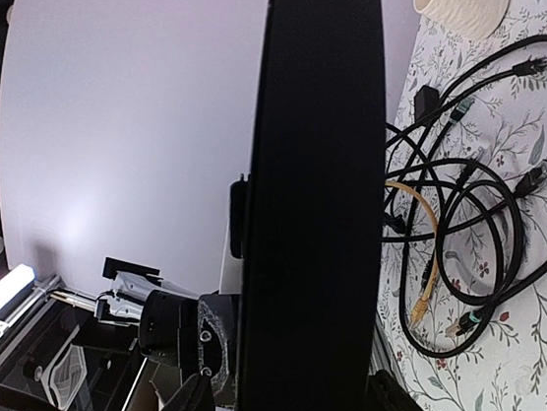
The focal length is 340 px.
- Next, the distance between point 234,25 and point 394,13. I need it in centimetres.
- Going straight from point 234,25 to point 394,13 covers 32.0 cm.
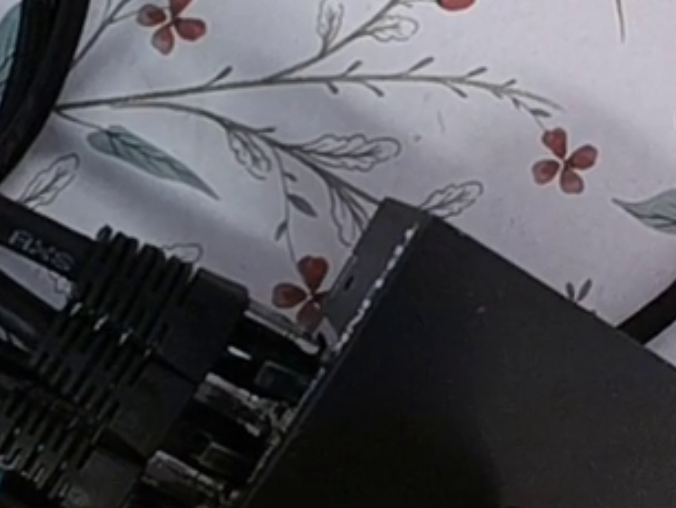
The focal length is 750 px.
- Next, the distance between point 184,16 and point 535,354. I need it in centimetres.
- Going straight from point 184,16 to point 535,354 covers 9.7 cm.
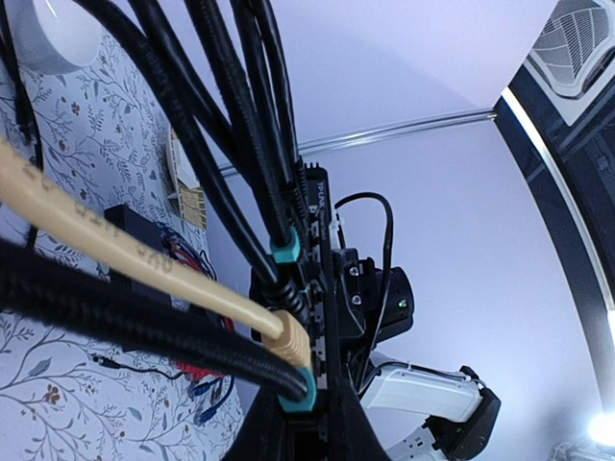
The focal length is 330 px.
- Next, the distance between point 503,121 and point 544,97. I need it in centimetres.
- Going straight from point 503,121 to point 544,97 covers 46.9 cm.
